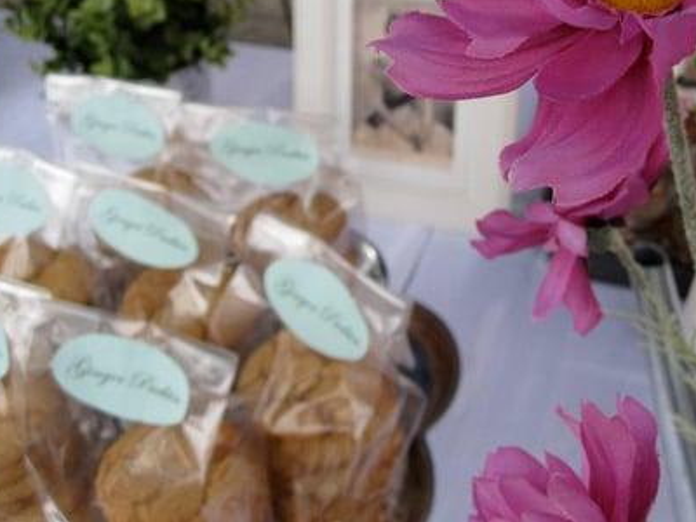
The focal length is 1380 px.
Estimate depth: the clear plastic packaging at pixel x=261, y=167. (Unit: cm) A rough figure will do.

It's 79 cm away.

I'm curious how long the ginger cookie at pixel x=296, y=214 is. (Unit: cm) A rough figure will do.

6 cm end to end.

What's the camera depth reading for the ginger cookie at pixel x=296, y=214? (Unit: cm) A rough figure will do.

It's about 78 cm away.

